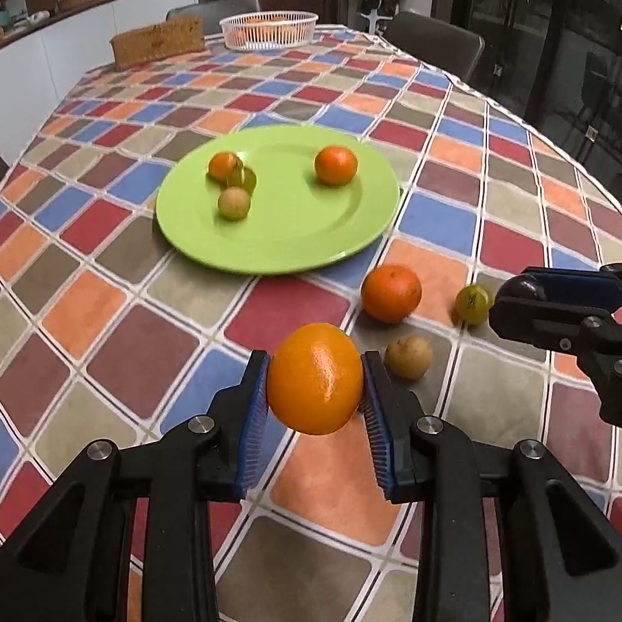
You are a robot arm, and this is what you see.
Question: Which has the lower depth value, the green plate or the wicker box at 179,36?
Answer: The nearer to the camera, of the green plate and the wicker box at 179,36, is the green plate.

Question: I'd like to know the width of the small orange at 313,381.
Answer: A gripper closing on the small orange at 313,381 needs an opening of about 0.031 meters.

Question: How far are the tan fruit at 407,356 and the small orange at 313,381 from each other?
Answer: Going straight from the tan fruit at 407,356 to the small orange at 313,381 covers 0.106 meters.

